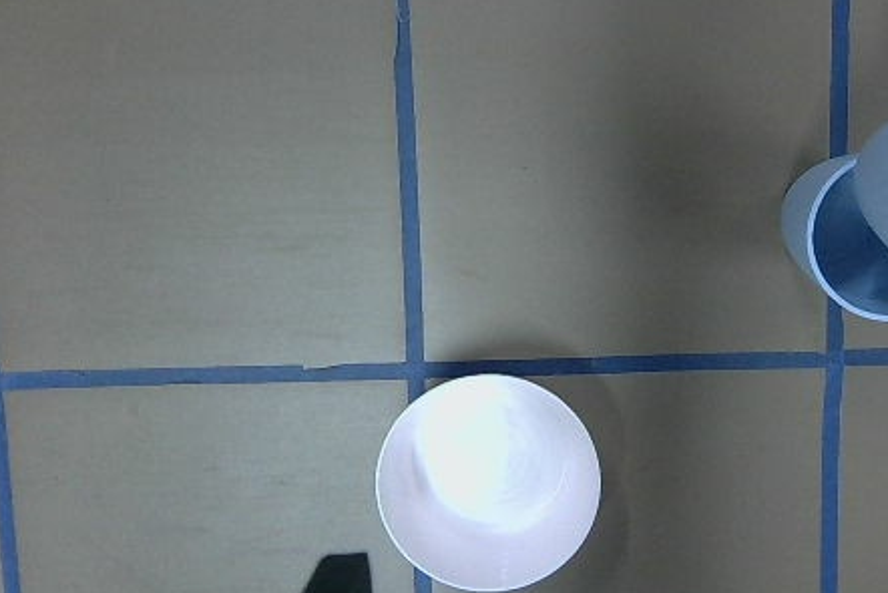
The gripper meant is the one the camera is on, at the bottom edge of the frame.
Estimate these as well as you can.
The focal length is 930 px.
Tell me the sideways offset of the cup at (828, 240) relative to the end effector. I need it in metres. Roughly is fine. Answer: Probably 0.11 m right.
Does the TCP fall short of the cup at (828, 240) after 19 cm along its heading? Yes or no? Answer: Yes.
